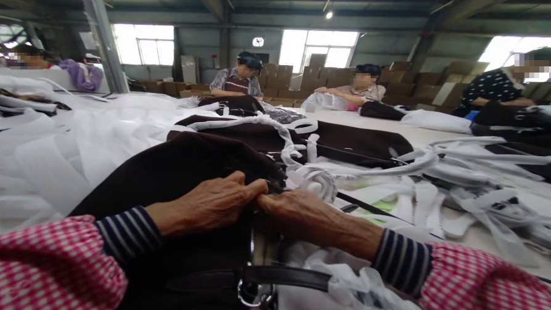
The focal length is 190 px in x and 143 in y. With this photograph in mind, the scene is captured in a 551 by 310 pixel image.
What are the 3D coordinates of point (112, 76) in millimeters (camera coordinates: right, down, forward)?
(-1055, -671, 1099)

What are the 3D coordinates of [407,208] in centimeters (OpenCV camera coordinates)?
(24.7, 13.3, 41.0)

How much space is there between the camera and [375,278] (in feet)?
0.537

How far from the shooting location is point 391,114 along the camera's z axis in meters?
1.375

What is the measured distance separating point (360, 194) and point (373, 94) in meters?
1.550

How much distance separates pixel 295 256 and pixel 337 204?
0.167 m

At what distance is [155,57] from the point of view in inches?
228.92

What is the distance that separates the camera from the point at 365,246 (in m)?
0.228

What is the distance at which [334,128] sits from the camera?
0.688m

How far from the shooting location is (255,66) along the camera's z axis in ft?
4.813

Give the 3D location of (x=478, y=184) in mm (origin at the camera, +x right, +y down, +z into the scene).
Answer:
(408, 77, 450)

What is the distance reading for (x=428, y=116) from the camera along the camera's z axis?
1.318 m

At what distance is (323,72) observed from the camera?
15.497 ft

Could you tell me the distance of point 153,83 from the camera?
5778mm
